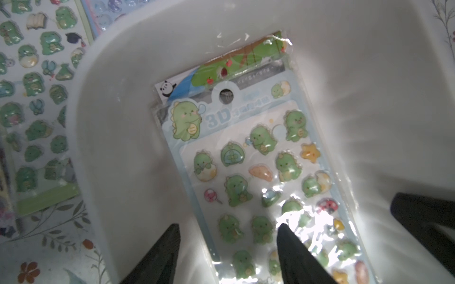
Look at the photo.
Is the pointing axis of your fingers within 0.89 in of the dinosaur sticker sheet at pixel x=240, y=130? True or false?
false
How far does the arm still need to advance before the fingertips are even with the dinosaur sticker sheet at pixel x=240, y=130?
About 29 mm.
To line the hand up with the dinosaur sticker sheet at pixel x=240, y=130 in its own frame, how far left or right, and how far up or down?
Right: 8 mm, up: 49 mm.
